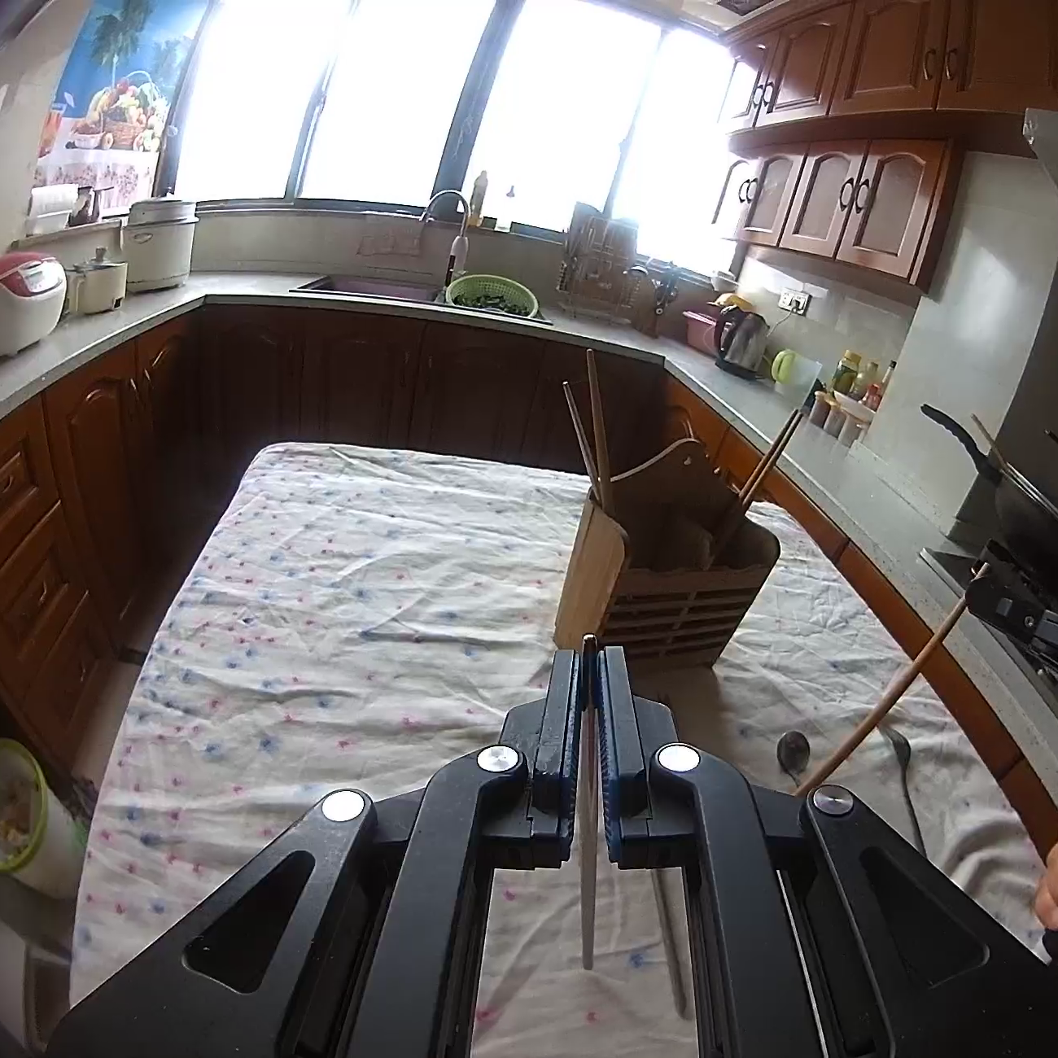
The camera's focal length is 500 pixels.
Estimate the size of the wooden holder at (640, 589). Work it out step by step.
Physical span ≈ 18.0 cm
Opposite edges: (635, 671), (705, 455)
Span in the image = √((705 - 635)² + (671 - 455)²) = 227 px
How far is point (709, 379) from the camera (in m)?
1.34
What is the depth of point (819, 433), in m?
1.19
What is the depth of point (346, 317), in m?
1.19
